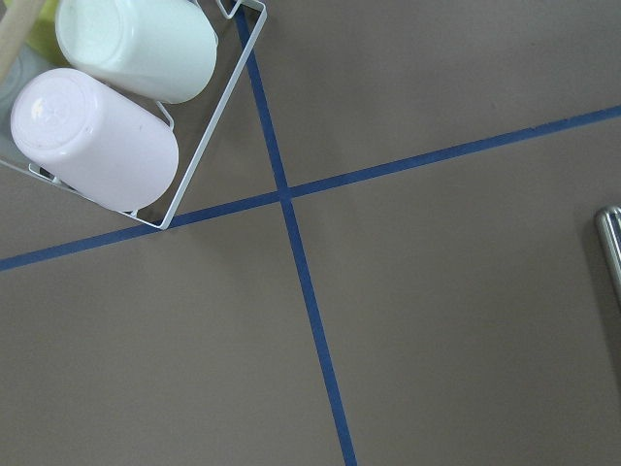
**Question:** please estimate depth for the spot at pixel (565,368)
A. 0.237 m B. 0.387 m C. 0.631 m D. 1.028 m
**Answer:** B.

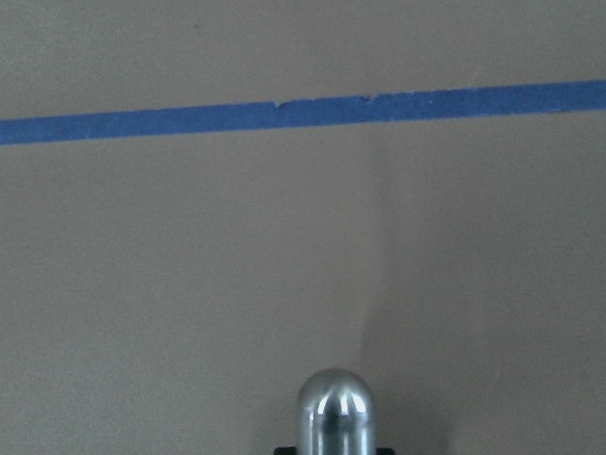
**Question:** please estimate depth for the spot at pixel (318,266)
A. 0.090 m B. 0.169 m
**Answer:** B.

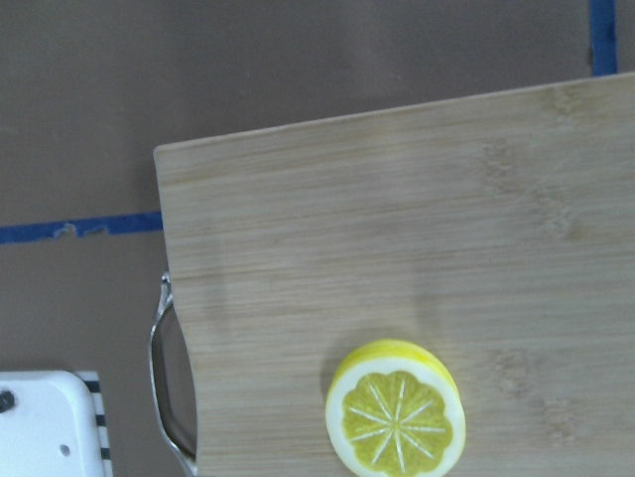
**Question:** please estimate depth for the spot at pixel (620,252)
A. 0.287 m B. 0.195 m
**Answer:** B.

